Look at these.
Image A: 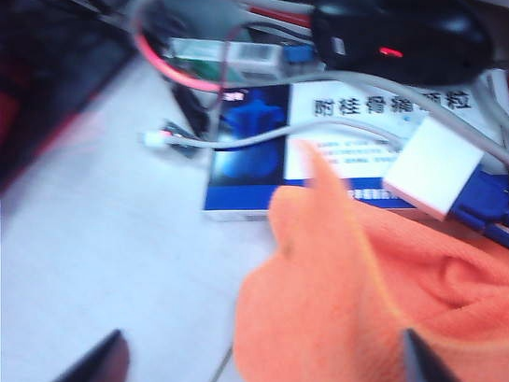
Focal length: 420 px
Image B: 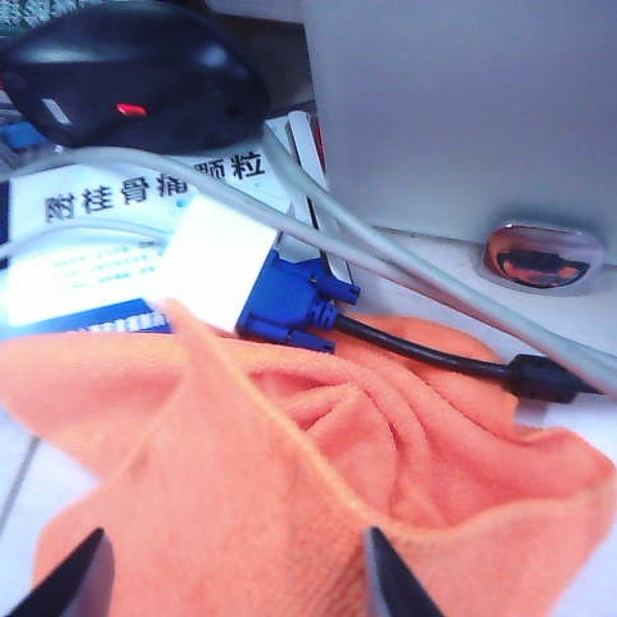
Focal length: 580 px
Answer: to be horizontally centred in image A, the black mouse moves left.
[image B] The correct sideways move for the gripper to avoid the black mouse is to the right.
